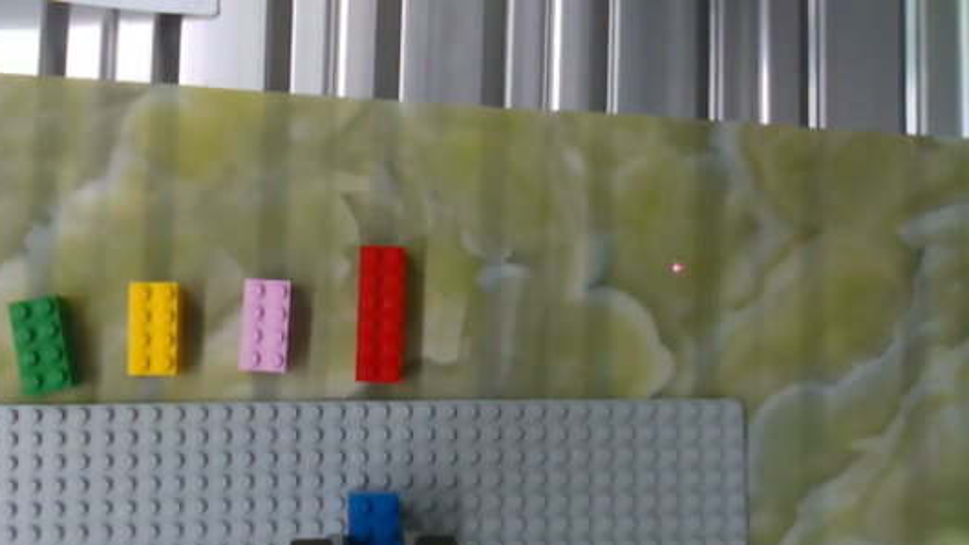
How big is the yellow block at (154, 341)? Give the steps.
True size ≈ 3.2 cm
Endpoints: (154, 282), (154, 375)
Size in the image = 375 - 282 = 93 px
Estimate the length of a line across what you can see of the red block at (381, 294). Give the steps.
True size ≈ 4.7 cm
Endpoints: (379, 381), (383, 248)
Size in the image = √((383 - 379)² + (381 - 248)²) = 133 px
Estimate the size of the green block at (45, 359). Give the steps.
True size ≈ 3.1 cm
Endpoints: (35, 300), (51, 392)
Size in the image = √((51 - 35)² + (392 - 300)²) = 93 px
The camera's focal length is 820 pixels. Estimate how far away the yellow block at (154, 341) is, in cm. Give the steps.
Distance = focal length × true size / size in the image = 820 × 3.2 / 93 = 28.2 cm
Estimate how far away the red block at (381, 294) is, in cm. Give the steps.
Distance = focal length × true size / size in the image = 820 × 4.7 / 133 = 29.0 cm
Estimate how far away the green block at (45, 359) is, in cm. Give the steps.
Distance = focal length × true size / size in the image = 820 × 3.1 / 93 = 27.3 cm
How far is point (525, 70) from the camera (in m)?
0.308
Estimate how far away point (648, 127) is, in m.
0.308
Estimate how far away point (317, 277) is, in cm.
29.7
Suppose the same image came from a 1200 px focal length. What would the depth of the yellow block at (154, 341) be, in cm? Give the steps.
Distance = focal length × true size / size in the image = 1200 × 3.2 / 93 = 41.3 cm
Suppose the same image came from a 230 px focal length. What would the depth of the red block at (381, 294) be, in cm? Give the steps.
Distance = focal length × true size / size in the image = 230 × 4.7 / 133 = 8.1 cm
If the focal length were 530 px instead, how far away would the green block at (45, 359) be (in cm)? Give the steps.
Distance = focal length × true size / size in the image = 530 × 3.1 / 93 = 17.7 cm
